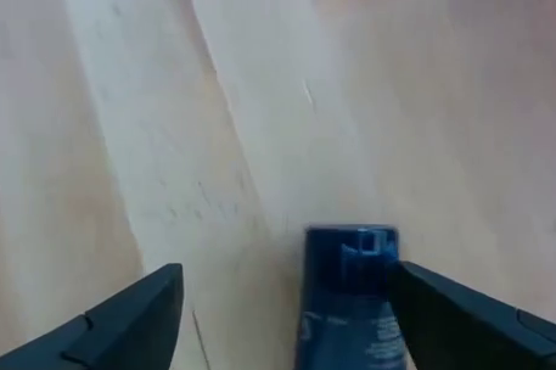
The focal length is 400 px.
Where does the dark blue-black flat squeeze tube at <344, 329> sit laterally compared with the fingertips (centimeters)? 1.4 cm right.
